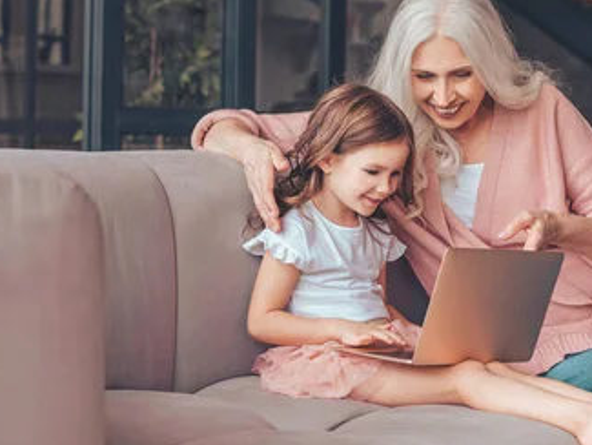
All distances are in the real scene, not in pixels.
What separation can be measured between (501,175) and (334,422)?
0.72 meters

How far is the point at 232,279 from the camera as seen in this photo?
2573 mm

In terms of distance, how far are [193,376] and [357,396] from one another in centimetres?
31

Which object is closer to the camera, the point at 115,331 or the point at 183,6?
the point at 115,331

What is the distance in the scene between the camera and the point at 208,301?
254cm

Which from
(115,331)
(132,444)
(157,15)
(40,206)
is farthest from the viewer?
(157,15)

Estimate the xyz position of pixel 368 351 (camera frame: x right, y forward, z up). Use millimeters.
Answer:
(118, 2348, -207)

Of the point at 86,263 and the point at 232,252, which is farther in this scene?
the point at 232,252

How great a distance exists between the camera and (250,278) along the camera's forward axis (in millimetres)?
2594

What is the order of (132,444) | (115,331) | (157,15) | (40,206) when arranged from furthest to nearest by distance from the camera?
(157,15) > (115,331) > (132,444) > (40,206)

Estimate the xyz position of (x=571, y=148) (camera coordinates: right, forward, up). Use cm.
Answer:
(52, 275, 14)

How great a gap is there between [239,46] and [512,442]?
116 inches

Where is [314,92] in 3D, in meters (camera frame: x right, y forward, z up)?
(0.06, 5.17, 0.47)

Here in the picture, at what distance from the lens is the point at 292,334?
8.13 feet

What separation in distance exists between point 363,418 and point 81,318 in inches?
35.0

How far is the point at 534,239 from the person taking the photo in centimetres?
242

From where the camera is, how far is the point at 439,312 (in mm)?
2171

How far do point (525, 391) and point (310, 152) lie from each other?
569 millimetres

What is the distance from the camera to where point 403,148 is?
248 cm

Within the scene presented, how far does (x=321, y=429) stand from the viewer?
2.19 m

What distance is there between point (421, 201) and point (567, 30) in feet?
12.5

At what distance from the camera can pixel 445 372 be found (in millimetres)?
2332

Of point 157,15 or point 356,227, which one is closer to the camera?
point 356,227
